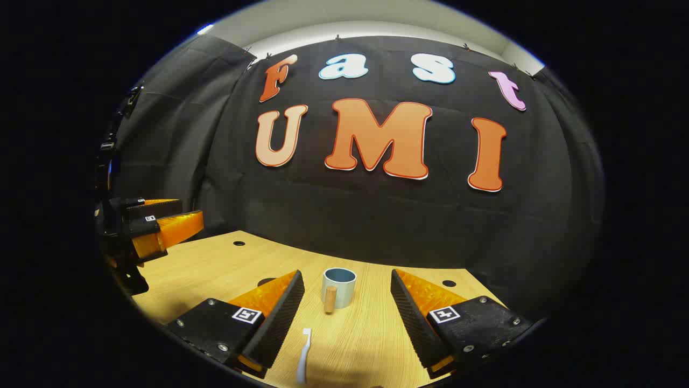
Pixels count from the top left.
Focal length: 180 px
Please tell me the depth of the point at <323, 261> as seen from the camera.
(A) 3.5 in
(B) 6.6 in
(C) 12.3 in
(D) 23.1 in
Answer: (D)
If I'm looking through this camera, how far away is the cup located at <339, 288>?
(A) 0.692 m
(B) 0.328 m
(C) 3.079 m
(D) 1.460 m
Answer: (B)
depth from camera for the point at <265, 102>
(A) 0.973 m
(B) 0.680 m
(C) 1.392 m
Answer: (B)
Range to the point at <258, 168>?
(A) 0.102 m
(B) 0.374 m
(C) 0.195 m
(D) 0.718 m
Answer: (D)
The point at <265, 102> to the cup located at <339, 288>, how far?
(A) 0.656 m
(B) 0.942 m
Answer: (B)
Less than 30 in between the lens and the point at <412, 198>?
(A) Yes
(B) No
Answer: (A)
